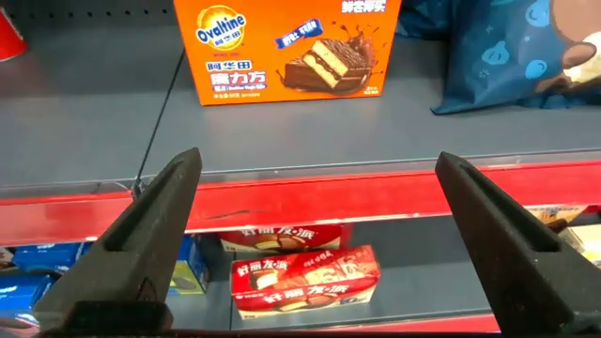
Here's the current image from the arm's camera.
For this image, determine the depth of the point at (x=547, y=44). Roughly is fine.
234 mm
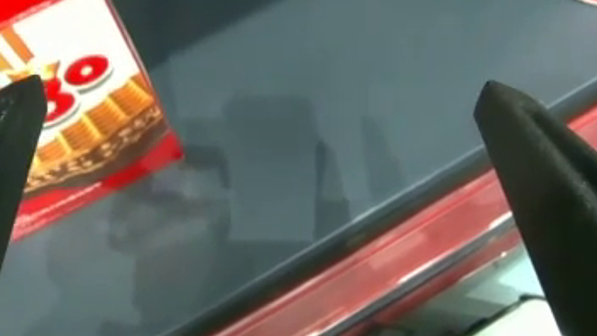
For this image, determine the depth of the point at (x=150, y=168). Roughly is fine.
259 mm
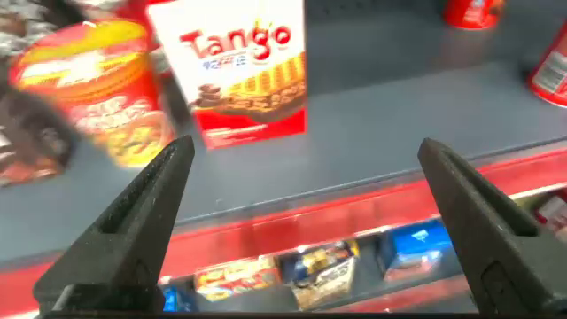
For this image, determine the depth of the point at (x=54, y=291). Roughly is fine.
62 mm
